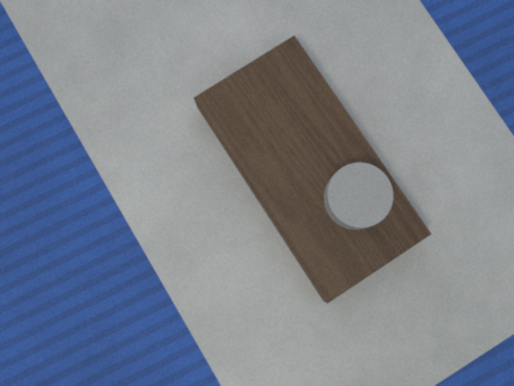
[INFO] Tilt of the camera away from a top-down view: 8 degrees
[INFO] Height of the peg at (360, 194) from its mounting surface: 0.6 in
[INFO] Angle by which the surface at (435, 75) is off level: 0 degrees
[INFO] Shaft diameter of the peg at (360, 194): 1.2 in
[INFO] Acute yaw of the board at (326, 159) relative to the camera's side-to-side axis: 57 degrees
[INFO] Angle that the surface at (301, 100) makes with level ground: 0 degrees
